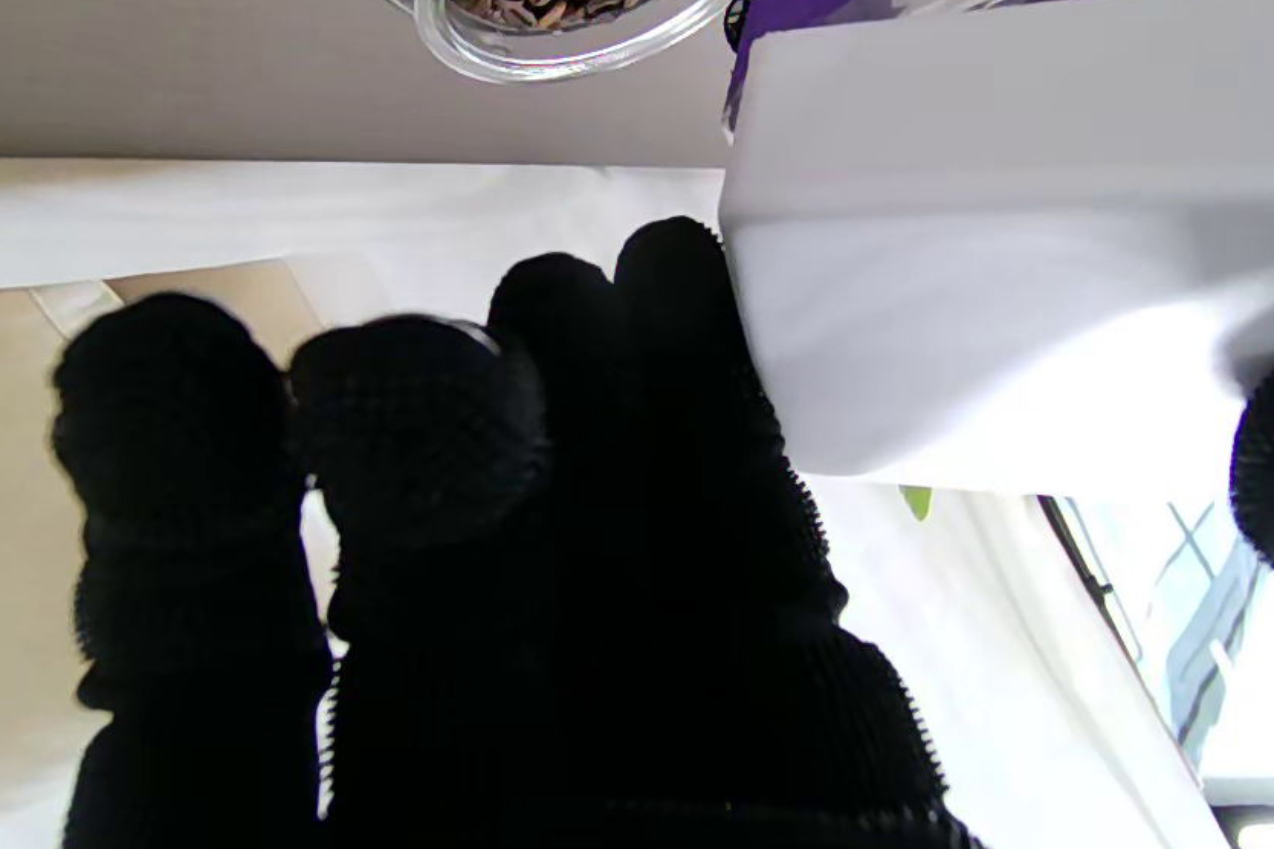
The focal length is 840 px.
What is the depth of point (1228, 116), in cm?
8.3
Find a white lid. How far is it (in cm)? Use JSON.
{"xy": [1044, 219], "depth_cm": 8.6}
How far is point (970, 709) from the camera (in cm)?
66.6
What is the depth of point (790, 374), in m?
0.111
